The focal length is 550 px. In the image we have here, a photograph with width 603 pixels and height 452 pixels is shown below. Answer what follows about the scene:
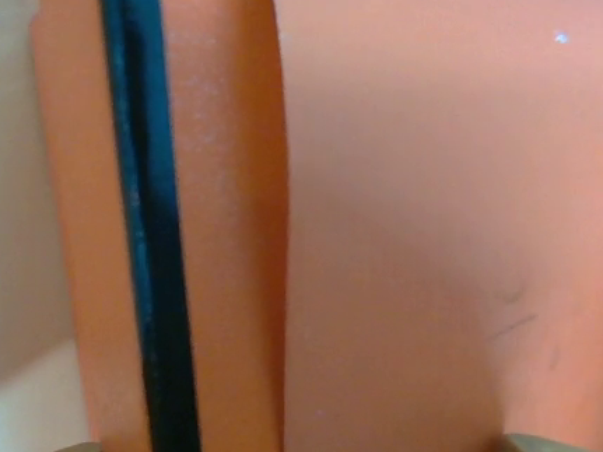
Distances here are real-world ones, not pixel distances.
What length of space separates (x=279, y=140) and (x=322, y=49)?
0.038ft

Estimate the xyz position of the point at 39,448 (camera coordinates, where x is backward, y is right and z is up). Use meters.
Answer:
(-0.118, -0.059, -0.050)

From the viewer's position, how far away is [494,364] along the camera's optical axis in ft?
0.28

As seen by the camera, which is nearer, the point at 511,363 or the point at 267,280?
the point at 267,280

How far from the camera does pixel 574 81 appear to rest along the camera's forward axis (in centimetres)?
8.6

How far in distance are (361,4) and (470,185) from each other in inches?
1.14

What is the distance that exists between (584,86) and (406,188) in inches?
1.48

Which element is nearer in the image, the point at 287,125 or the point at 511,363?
the point at 287,125

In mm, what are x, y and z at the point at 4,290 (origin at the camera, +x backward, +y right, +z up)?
(-110, -61, -13)

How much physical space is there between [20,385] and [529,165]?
4.30 inches

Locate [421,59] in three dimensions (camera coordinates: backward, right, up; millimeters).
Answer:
(-72, 16, 21)

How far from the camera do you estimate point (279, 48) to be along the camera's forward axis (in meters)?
0.06

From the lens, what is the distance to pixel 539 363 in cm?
9.1

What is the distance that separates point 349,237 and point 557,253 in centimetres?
4.1

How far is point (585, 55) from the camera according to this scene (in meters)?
0.09

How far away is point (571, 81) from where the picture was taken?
0.281 ft

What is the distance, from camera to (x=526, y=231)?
8.5cm

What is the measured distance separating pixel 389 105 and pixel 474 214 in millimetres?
21

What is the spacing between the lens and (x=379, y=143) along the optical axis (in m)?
0.07

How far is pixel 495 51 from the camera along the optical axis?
78 mm
